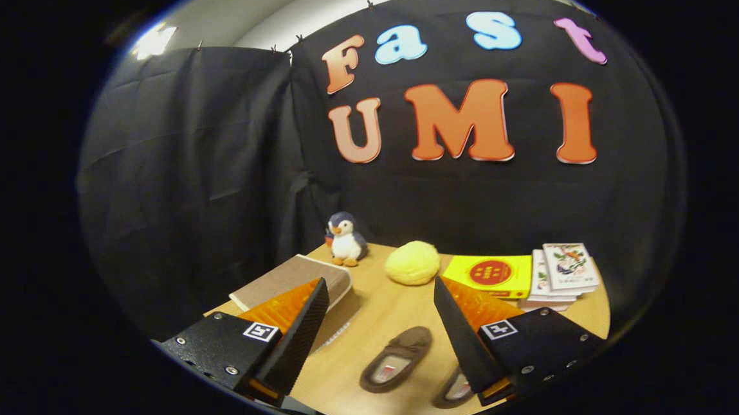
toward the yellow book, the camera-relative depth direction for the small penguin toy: closer
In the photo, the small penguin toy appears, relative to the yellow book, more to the left.
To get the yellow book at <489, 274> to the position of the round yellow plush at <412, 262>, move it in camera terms 215 millimetres to the left, 33 millimetres up and 78 millimetres forward.
